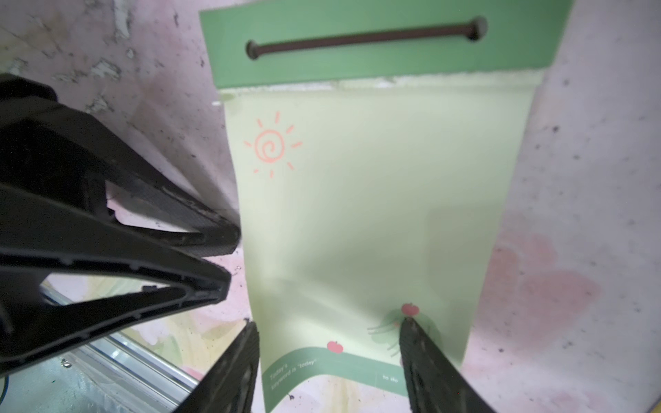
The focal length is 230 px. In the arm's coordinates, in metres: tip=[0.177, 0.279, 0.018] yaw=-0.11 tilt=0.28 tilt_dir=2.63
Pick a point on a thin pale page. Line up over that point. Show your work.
Thin pale page: pixel (375, 172)
Spot straight below the gripper: (332, 321)
Offset right in the picture ~ 0.014 m
Offset up in the picture ~ 0.064 m
Picture right, in the arm's axes = (cos(yaw), sin(yaw)) = (cos(-0.11), sin(-0.11)) = (0.994, -0.110)
Picture up, in the arm's axes = (-sin(yaw), cos(yaw)) = (0.110, 0.994)
Move = offset right * picture right + offset up * picture up = 0.014 * (0.994, -0.110) + 0.064 * (0.110, 0.994) = (0.021, 0.062) m
Goal = tip + move = (0.177, 0.279) + (0.021, 0.062) = (0.198, 0.341) m
Length of the move = sqrt(0.021**2 + 0.062**2) = 0.065 m
Already lined up (within 0.02 m)? 0.065 >= 0.02, so no
